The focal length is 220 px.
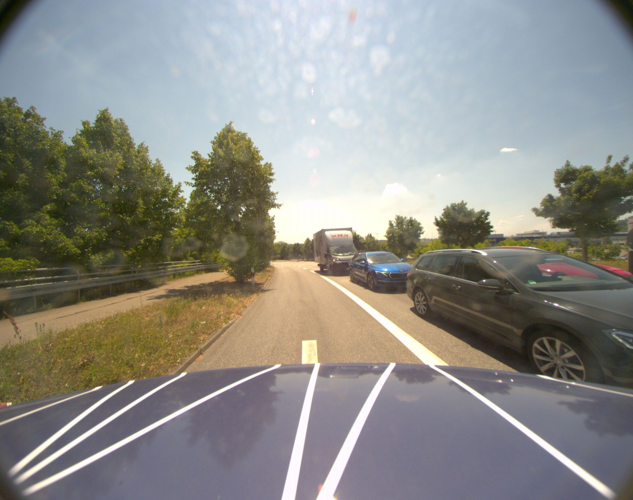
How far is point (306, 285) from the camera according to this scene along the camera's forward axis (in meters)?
11.7

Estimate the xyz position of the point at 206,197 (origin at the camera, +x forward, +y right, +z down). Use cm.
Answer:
(1133, -568, -280)

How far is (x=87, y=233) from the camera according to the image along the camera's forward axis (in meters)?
8.47

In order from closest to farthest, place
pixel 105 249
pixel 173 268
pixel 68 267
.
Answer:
pixel 68 267 < pixel 105 249 < pixel 173 268

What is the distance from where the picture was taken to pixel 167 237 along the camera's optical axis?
11.6 metres

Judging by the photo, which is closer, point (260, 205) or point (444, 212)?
point (260, 205)

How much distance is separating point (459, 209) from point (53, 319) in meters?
38.3

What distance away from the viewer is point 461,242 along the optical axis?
34.9 meters

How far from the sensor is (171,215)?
12269mm

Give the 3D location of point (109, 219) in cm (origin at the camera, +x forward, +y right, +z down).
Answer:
(1060, -994, -155)

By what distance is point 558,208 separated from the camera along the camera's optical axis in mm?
18275

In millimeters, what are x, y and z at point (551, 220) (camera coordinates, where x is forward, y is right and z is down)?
(20196, 21253, -2864)

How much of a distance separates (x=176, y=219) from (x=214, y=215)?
220 centimetres

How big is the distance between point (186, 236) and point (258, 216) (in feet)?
31.7

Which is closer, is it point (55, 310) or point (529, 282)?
point (529, 282)

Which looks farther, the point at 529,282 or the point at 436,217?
the point at 436,217

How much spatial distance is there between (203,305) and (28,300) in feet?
14.8

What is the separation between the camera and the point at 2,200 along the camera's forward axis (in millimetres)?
6792

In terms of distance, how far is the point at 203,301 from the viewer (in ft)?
26.0

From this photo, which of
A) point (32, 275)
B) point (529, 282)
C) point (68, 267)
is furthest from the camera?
point (68, 267)

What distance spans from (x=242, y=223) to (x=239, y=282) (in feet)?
10.1

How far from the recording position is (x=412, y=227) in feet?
132

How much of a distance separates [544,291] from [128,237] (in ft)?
45.8
